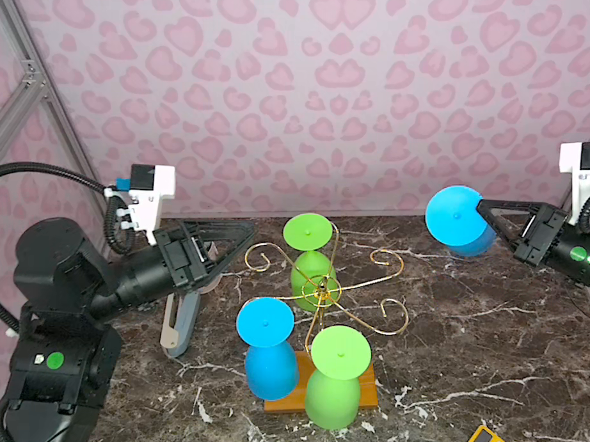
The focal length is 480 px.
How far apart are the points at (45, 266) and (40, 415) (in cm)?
13.0
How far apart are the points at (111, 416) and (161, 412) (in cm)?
9.5
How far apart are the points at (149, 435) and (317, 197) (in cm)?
66.0
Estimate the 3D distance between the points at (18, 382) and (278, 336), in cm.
28.9
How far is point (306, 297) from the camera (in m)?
0.679
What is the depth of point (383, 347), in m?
0.989
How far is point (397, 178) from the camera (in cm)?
118.3
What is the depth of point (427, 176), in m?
1.187
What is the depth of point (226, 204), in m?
1.242
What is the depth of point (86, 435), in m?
0.435
